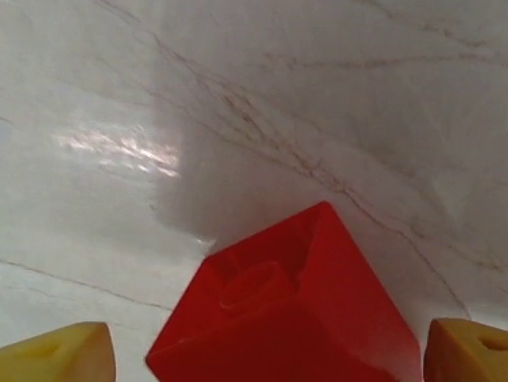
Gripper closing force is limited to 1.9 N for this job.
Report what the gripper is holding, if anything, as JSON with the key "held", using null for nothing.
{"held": null}
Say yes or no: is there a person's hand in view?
No, there isn't.
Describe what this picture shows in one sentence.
A hollow red plastic toy brick lies on a shiny, pale marble-patterned surface between two yellow-orange gripper fingers.
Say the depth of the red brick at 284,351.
Depth: 7.8 cm.
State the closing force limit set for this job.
1.9 N
